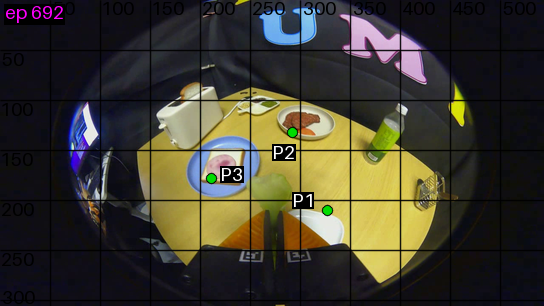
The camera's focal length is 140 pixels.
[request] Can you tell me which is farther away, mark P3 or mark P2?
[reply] mark P2
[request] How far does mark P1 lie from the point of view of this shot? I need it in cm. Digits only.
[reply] 26.4
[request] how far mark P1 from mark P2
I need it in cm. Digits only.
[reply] 26.4
